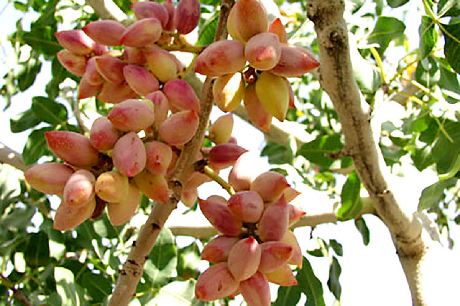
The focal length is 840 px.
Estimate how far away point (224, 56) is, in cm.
36.8
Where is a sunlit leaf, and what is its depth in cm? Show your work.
Position in the image: (350, 197)
Edges: (346, 219), (355, 171)
Size in the image = √((355 − 346)² + (219 − 171)²) = 49 px
Real size ≈ 3.2 cm
Distance from the camera = focal length × real size ÷ size in the image = 840 × 3.2 ÷ 49 = 54.9 cm
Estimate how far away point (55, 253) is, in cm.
57.9
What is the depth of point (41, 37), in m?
0.590
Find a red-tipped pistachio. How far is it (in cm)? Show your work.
Position in the image: (72, 148)
Edges: (44, 134), (98, 161)
Size in the image = √((98 − 44)² + (161 − 134)²) = 60 px
Real size ≈ 2.6 cm
Distance from the camera = focal length × real size ÷ size in the image = 840 × 2.6 ÷ 60 = 36.4 cm
